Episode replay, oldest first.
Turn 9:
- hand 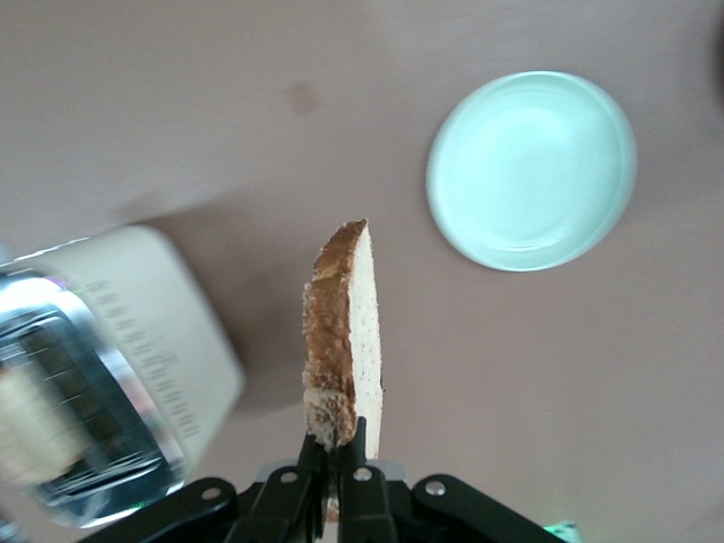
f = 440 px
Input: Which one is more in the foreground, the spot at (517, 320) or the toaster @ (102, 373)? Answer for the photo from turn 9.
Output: The toaster @ (102, 373).
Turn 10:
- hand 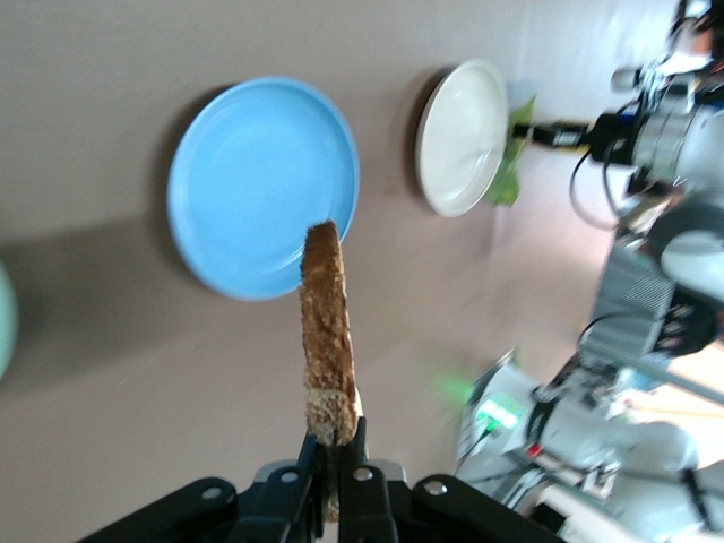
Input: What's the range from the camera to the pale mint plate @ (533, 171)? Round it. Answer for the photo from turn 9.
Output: Roughly 18 inches.
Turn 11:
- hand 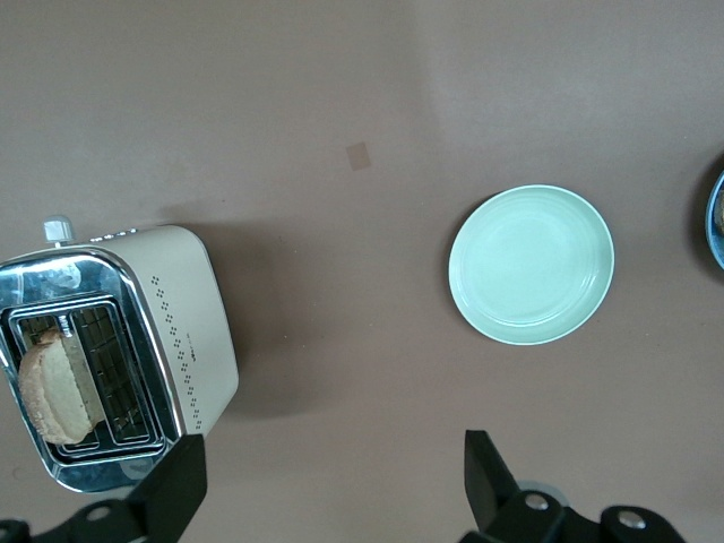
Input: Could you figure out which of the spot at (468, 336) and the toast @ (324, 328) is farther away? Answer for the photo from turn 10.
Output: The spot at (468, 336).
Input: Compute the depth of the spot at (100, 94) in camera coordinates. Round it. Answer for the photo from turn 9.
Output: Roughly 18 inches.
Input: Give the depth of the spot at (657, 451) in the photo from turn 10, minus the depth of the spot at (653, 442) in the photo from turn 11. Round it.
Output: 8 inches.
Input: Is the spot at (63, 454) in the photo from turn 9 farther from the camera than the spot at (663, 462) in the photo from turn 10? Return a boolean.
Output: False
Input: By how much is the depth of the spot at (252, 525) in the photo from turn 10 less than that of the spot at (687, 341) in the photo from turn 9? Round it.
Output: 17 inches.
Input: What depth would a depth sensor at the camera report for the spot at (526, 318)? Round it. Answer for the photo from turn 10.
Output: Roughly 43 inches.
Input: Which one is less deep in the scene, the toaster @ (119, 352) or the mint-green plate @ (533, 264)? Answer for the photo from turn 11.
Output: The toaster.
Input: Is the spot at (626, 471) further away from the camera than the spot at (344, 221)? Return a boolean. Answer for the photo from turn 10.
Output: True
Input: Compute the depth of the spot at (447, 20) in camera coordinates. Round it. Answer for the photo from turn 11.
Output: Roughly 19 inches.
